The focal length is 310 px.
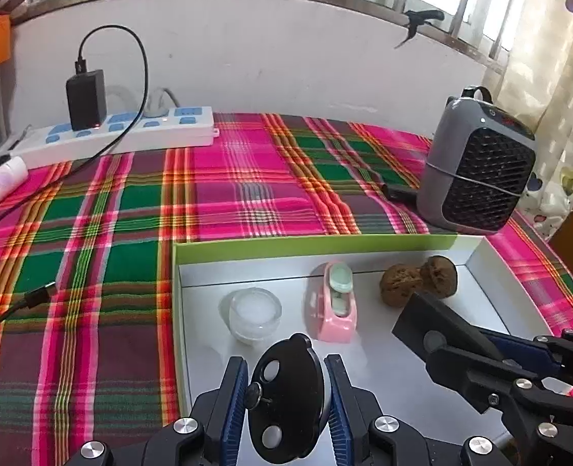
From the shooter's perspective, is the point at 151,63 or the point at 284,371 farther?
the point at 151,63

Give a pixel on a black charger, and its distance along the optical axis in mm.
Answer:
[86, 100], 277 mm

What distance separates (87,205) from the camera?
0.232 meters

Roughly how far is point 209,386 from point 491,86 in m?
0.751

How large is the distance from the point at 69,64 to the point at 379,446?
1.879 feet

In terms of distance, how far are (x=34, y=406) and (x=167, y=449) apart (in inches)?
4.59

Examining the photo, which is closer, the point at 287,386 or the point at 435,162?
the point at 287,386

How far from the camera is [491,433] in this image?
0.131 m

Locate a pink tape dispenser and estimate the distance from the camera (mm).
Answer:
(332, 306), 164 mm

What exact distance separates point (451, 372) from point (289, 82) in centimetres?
49.8

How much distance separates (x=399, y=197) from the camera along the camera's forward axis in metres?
0.309

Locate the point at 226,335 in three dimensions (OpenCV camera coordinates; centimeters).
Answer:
(-3.3, 5.5, 16.1)

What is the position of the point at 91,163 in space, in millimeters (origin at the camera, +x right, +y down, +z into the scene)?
(-208, -83, 287)

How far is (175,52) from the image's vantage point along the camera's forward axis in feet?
1.349

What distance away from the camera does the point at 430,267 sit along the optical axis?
0.664ft

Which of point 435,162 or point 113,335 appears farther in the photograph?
point 435,162

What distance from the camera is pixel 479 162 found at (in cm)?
23.3

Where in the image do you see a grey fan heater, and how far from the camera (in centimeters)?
(478,167), 23.7 centimeters

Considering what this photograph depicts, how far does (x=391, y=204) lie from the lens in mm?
304

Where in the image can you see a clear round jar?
(253,314)

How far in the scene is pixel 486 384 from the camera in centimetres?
9.4
